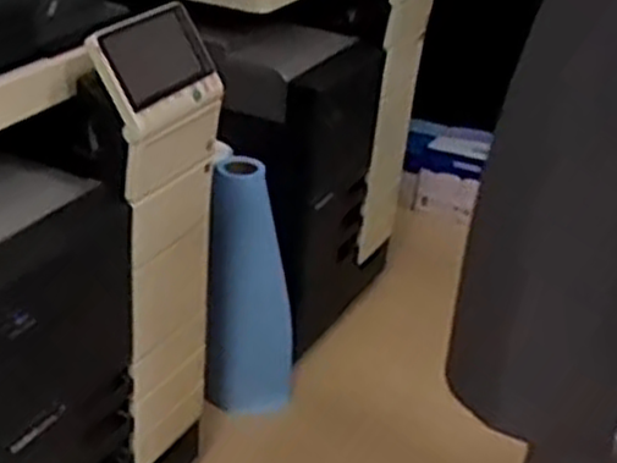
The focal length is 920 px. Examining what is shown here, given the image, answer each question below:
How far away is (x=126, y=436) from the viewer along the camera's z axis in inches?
72.91

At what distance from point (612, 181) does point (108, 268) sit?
90.1 cm

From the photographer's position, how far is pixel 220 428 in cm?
244.0

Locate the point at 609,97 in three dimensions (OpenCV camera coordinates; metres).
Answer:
(0.304, -0.136, 0.993)

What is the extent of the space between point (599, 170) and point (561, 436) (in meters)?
0.312

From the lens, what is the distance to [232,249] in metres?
2.362

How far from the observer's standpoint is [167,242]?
5.673ft

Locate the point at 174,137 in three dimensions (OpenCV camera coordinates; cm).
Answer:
(-24.7, -17.2, 168.2)

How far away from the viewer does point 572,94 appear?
3.436ft

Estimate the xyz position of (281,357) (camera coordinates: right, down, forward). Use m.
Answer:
(-0.076, 0.354, 2.570)

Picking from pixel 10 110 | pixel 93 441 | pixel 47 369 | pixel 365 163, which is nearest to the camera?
pixel 10 110

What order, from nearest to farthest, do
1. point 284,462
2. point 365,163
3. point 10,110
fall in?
point 10,110 → point 284,462 → point 365,163

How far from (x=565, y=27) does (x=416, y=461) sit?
1.489 m

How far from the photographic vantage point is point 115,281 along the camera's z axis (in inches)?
66.04

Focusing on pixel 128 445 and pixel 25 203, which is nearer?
pixel 25 203

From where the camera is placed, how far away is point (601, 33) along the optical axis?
3.079ft

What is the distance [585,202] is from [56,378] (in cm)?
95.1

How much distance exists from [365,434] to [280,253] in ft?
1.860

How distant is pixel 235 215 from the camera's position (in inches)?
92.50

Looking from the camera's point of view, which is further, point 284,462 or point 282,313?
point 282,313

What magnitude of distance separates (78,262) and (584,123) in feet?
3.017

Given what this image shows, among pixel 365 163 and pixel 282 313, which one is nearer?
pixel 282 313

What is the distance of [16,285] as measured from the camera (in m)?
1.522
